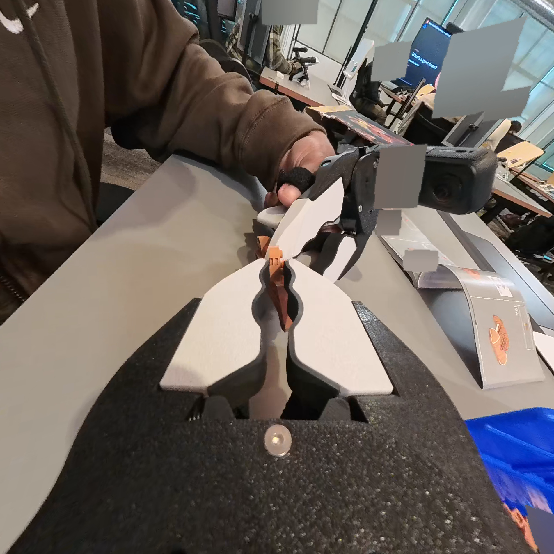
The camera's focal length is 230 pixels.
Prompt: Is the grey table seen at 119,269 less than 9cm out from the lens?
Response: No

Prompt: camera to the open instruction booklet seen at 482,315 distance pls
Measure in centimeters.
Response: Approx. 27cm

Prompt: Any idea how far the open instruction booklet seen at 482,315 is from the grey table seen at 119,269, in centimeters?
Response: Approx. 37cm

